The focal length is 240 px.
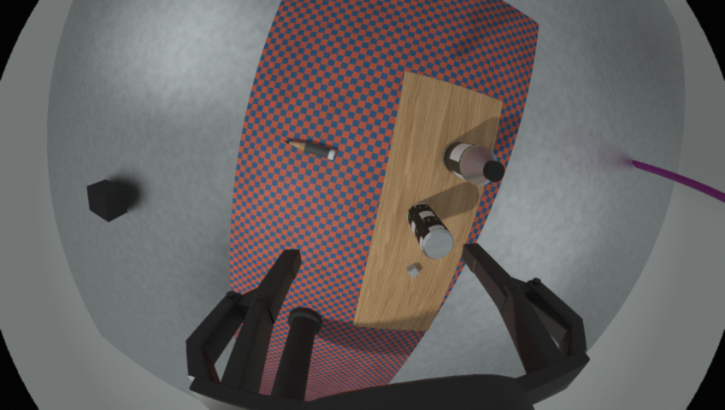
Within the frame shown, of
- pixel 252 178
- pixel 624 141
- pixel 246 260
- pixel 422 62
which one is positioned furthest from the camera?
pixel 624 141

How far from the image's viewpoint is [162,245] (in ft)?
4.67

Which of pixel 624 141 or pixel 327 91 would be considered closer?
pixel 327 91

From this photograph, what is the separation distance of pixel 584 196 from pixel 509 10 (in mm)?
1803

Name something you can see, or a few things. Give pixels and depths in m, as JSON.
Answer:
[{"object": "bottle", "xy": [472, 163], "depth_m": 0.322}, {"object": "cube", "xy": [413, 270], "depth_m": 0.494}, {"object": "marker", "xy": [314, 149], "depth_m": 0.417}, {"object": "can", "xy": [430, 231], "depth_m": 0.345}]

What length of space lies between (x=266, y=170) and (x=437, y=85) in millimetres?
370

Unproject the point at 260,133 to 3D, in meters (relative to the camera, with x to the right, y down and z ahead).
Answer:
(-0.199, -0.139, 0.422)

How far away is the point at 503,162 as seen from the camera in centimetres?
44.3

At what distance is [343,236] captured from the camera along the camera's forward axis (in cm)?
49.2

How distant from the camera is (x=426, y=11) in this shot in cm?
34.5

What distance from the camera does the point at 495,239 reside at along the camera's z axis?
141.7 cm

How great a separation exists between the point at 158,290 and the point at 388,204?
96.18 inches

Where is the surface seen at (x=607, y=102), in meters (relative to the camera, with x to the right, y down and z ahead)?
(2.010, -0.838, 1.070)

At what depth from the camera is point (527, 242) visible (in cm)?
143.3

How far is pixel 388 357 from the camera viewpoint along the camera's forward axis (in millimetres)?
628

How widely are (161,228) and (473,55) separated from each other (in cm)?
209.8

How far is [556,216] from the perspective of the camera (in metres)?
1.37

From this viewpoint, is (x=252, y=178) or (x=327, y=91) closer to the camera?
(x=327, y=91)
